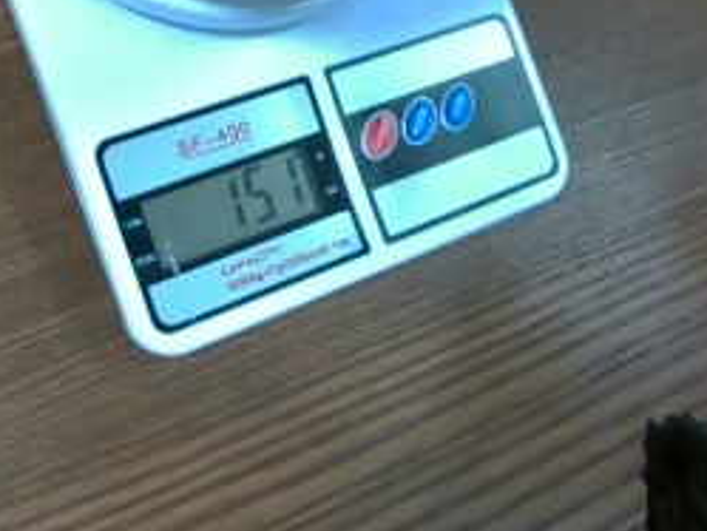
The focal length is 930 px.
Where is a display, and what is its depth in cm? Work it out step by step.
Pixel: (256, 194)
Opposite edges: (154, 238), (310, 176)
Span in the image = √((310 - 154)² + (238 - 176)²) = 168 px
Physical span ≈ 4.9 cm
Distance from the camera = focal length × physical span / span in the image = 930 × 4.9 / 168 = 27.1 cm
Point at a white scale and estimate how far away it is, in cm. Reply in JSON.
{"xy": [308, 132], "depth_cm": 27.1}
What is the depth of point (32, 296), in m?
0.258
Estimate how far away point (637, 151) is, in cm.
32.4
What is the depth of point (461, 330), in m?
0.288
